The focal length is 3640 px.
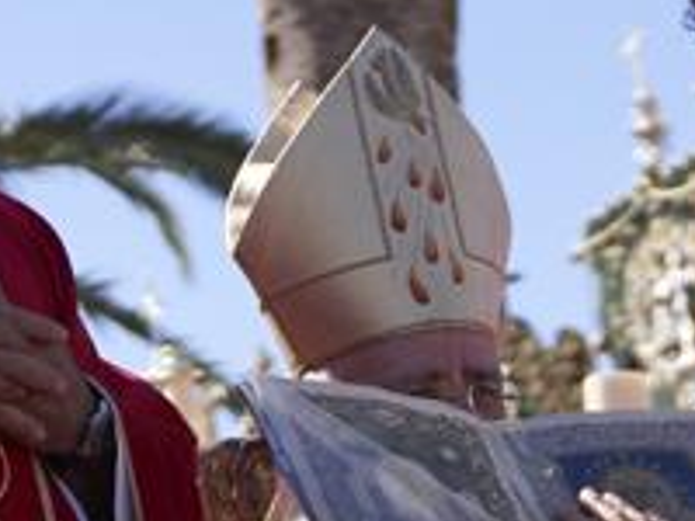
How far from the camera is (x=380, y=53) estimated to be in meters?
6.47

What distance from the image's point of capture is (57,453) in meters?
4.98

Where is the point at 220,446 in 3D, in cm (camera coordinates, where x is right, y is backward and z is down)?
(-25, -714, 36)

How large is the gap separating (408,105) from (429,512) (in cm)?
172

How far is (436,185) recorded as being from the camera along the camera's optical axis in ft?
20.9

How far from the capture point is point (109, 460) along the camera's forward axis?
5084 millimetres

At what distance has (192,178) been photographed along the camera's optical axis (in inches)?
580

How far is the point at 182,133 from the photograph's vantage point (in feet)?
48.1

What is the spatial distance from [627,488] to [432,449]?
1.13 feet

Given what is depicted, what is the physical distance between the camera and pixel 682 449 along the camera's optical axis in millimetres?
5311

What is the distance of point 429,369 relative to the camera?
6.02 m

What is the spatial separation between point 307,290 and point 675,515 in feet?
3.83

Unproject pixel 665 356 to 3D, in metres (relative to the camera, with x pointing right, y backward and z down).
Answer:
(1.65, -18.81, 0.49)

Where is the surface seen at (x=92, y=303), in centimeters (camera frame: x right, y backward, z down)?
(-105, -1504, 18)

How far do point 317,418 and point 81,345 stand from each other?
513 mm

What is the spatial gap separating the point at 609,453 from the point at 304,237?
1.12 meters

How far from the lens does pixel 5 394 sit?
477cm

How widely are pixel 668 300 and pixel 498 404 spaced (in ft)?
43.4
